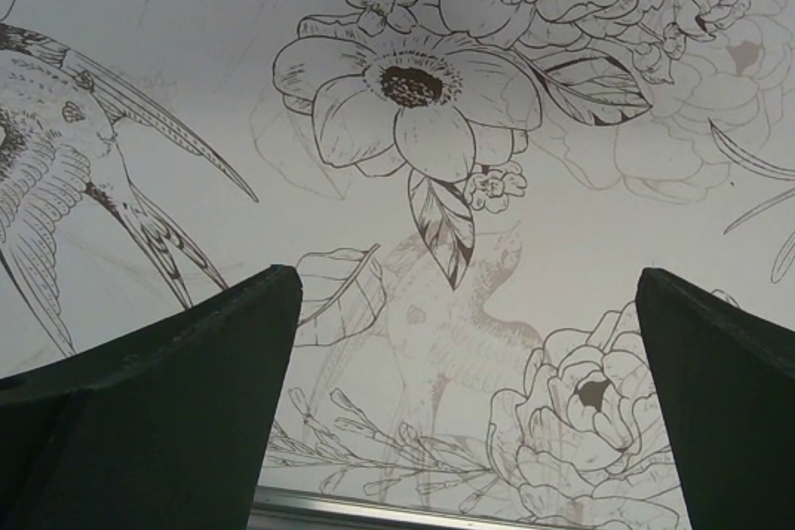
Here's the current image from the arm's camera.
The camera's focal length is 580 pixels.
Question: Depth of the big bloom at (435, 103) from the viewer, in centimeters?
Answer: 22.0

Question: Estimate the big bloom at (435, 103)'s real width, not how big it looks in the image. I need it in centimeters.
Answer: 5.1

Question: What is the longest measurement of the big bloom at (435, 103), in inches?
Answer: 3.9

